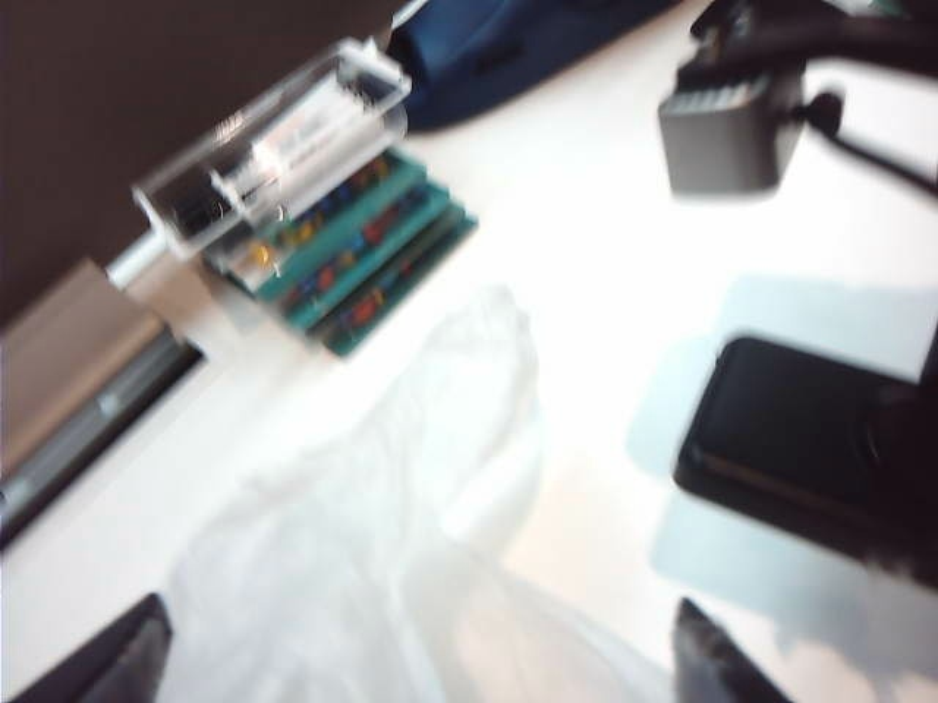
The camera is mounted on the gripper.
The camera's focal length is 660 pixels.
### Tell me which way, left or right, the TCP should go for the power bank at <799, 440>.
Right

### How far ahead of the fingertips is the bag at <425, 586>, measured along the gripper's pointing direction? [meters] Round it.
About 0.14 m

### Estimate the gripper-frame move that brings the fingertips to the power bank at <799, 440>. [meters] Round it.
Right by 0.09 m, down by 0.03 m, forward by 0.08 m

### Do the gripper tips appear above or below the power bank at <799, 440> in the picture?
Below

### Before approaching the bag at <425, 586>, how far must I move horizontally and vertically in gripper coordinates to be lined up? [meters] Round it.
Left by 0.02 m, down by 0.15 m

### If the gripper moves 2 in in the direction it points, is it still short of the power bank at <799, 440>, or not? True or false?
True

